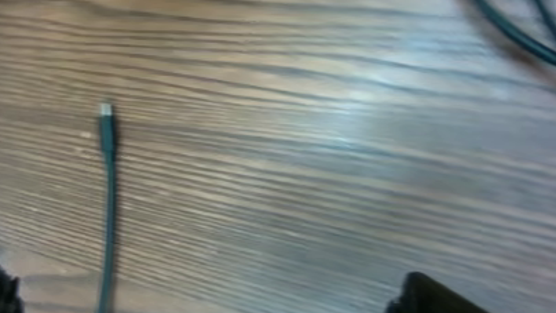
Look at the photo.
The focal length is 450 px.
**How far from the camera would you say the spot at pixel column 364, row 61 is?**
20.6 cm.

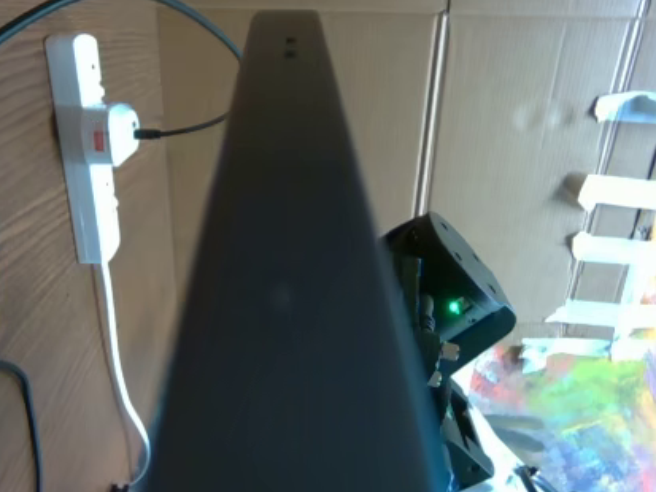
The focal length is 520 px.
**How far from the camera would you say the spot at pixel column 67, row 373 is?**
45.3 cm.

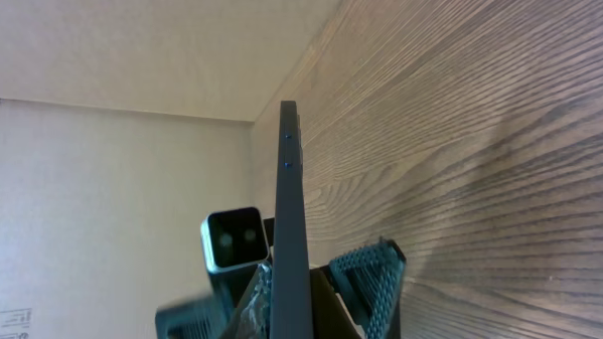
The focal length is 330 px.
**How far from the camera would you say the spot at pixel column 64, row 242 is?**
78.8 cm.

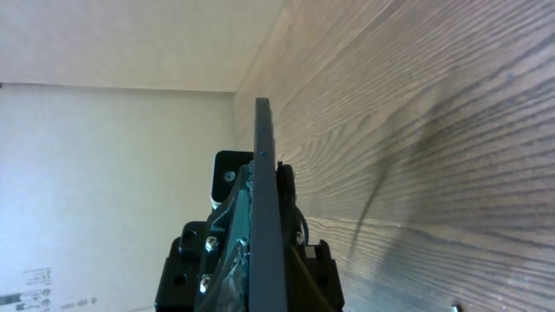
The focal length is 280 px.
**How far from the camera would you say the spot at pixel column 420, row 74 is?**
25.0 cm.

